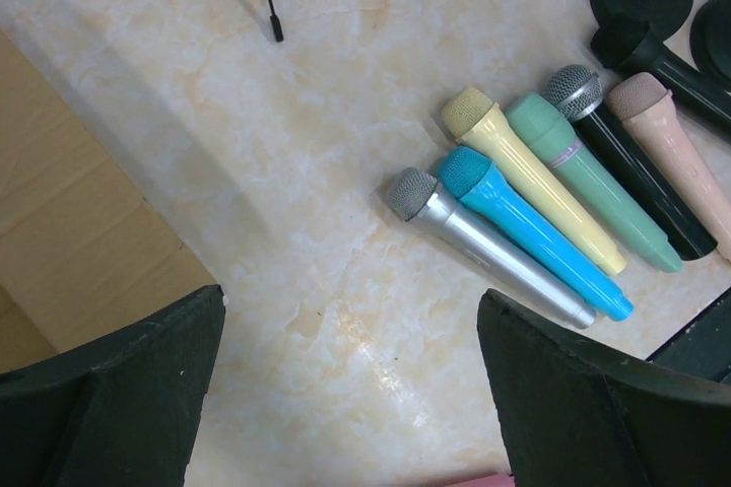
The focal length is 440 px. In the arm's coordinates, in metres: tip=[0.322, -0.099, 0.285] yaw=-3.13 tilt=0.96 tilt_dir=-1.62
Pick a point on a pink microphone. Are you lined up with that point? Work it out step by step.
Pink microphone: pixel (639, 98)
Going straight down, the gripper lands at: (323, 289)
Gap right in the picture ≈ 0.299 m
Gap up in the picture ≈ 0.181 m
Picture right, in the arm's axes = (cos(yaw), sin(yaw)) = (cos(-3.13), sin(-3.13)) = (-1.000, -0.012)
Picture up, in the arm's axes = (-sin(yaw), cos(yaw)) = (0.012, -1.000)
Move = gap right × picture right + gap up × picture up = 0.299 × (-1.000, -0.012) + 0.181 × (0.012, -1.000) = (-0.297, -0.185) m
Target = tip + move = (0.322, -0.099) + (-0.297, -0.185) = (0.025, -0.284) m
Length of the move = √((-0.297)² + (-0.185)²) = 0.350 m
Lined up (within 0.02 m)? 0.350 ≥ 0.02, so no
